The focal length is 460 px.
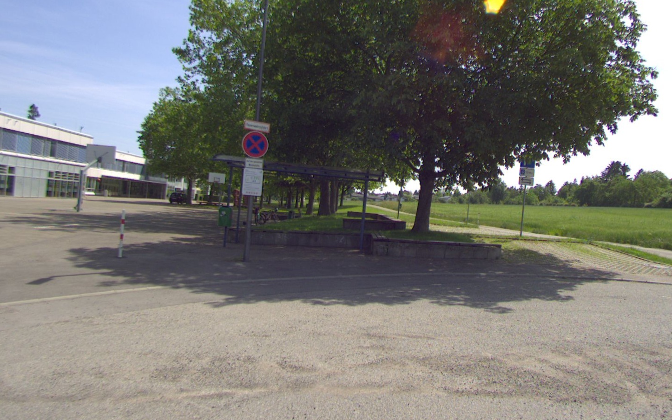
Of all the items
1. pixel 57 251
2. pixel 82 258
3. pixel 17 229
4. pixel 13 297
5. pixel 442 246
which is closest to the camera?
pixel 13 297

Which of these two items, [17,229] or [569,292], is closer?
[569,292]

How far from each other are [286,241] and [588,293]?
949 centimetres

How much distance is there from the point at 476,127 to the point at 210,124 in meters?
20.7

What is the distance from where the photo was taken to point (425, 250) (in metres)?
12.9

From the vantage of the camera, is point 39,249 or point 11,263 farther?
point 39,249

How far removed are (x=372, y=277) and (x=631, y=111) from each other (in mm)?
9653

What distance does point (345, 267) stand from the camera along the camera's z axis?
1060 centimetres

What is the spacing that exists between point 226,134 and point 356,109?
13173mm

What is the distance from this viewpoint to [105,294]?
23.9ft

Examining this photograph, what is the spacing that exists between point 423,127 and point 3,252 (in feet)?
32.4

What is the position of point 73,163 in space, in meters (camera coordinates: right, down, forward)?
(-33.03, -5.64, 59.54)

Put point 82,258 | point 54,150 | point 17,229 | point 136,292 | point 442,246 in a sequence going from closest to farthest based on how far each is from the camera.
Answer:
point 136,292, point 82,258, point 442,246, point 17,229, point 54,150

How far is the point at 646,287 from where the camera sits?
359 inches

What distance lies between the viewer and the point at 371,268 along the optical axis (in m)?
10.7

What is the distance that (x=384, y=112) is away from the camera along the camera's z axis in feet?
37.3

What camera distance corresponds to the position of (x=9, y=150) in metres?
49.0

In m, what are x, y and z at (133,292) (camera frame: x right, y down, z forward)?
(-3.22, 1.27, 7.50)

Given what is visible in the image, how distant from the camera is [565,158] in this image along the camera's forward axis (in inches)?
593

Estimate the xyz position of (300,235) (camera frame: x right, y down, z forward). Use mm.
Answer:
(-1158, 815, 15389)

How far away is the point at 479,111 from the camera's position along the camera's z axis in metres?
11.7

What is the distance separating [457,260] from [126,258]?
801 cm

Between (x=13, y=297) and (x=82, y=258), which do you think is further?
(x=82, y=258)
